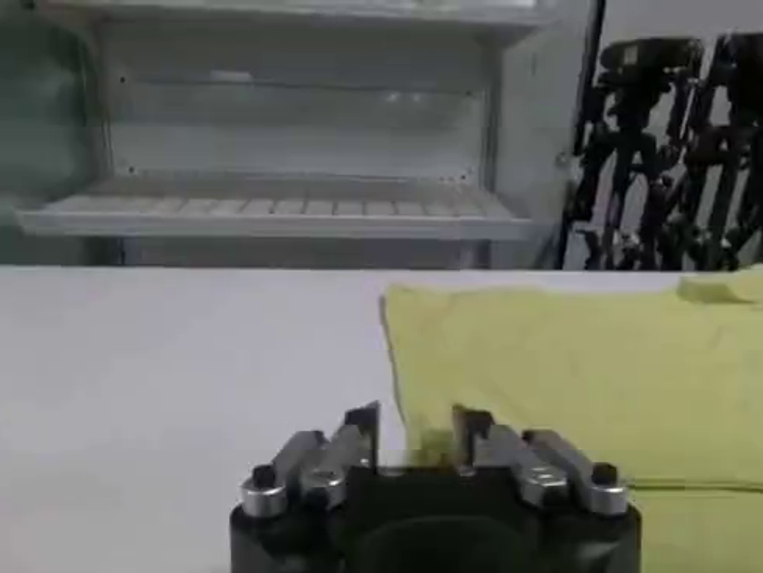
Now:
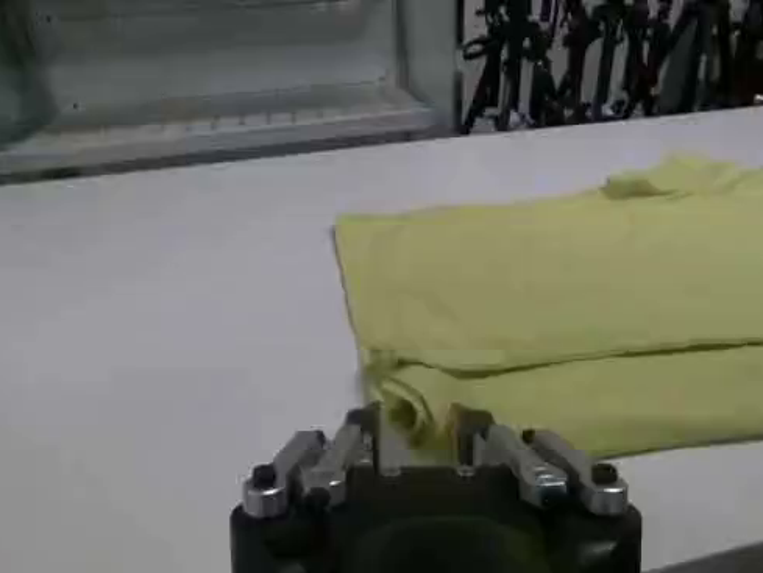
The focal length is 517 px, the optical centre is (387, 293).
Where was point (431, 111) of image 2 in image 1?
[523, 222]
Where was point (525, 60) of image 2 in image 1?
[638, 175]
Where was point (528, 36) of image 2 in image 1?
[640, 150]
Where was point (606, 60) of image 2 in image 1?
[725, 184]
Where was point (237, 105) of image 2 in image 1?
[303, 188]
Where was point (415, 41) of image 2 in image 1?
[512, 142]
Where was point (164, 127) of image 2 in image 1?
[218, 203]
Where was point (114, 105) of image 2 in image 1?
[172, 173]
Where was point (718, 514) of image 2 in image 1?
out of view
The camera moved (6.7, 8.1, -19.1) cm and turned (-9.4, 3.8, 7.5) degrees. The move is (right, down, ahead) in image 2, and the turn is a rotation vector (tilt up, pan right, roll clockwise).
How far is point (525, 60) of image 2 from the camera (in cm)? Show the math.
Same point in image 1: (638, 175)
Lens distortion: small
Corrected for the turn = (638, 175) rotated by (9.4, -3.8, -7.5) degrees = (586, 55)
Shift in x = 586 - 525 = 61 px
Pixels from centre = 586 - 387 = 199 px
Depth = (focal length * move right - pixels from centre * move ahead) / shift = (517 * 6.7 - 199 * (-19.1)) / 61 = (3463.9 - (-3800.9)) / 61 = 7264.8 / 61 = 119.1 cm
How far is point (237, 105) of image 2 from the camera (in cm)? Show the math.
Same point in image 1: (303, 188)
Lens distortion: small
Corrected for the turn = (303, 188) rotated by (9.4, -3.8, -7.5) degrees = (243, 109)
Shift in x = 243 - 237 = 6 px, too small to triangulate
Estimated depth: about 124.8 cm
